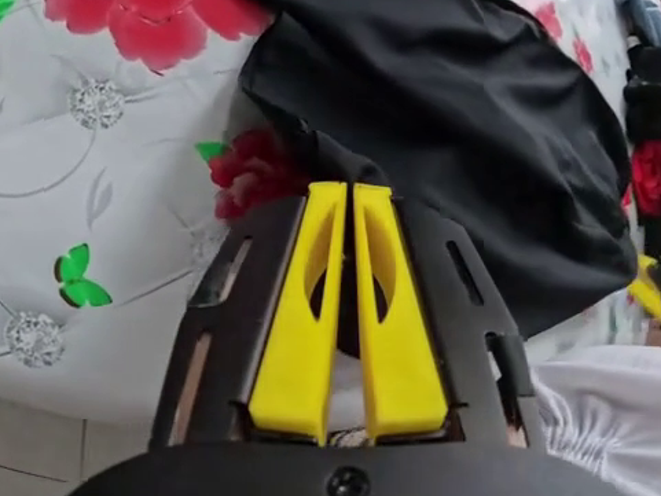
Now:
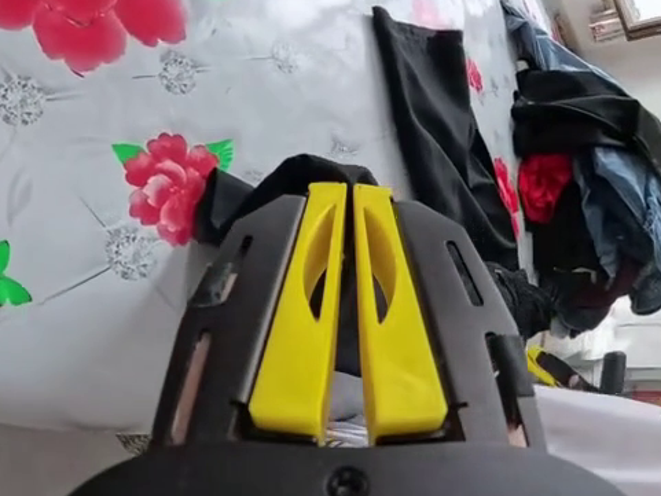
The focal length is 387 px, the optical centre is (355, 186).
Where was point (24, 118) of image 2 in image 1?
[103, 121]
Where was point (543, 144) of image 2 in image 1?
[658, 130]
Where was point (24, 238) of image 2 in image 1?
[104, 241]
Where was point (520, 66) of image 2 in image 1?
[631, 42]
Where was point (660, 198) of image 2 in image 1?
out of view
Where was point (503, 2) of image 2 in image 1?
out of view
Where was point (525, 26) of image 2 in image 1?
out of view
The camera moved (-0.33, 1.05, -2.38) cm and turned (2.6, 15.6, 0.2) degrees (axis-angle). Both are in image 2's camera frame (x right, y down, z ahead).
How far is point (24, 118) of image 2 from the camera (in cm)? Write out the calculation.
Same point in image 1: (103, 121)
Lens distortion: too large to triangulate
Estimated depth ≈ 18.5 cm
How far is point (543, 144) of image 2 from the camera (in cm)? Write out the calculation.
Same point in image 1: (658, 130)
Lens distortion: too large to triangulate
Estimated depth ≈ 91.3 cm
